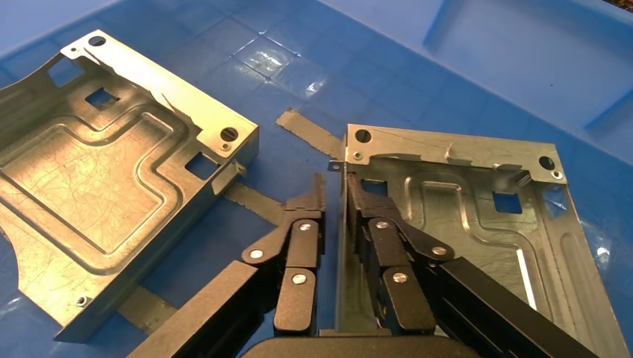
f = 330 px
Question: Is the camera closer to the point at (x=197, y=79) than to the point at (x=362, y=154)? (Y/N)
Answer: N

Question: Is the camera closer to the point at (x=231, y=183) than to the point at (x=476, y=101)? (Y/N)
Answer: Y

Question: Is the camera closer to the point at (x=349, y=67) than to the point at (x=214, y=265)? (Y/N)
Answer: N

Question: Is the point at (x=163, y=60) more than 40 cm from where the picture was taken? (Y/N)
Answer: N

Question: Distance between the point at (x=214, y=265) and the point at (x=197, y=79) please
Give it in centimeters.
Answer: Just about 13.0 cm.

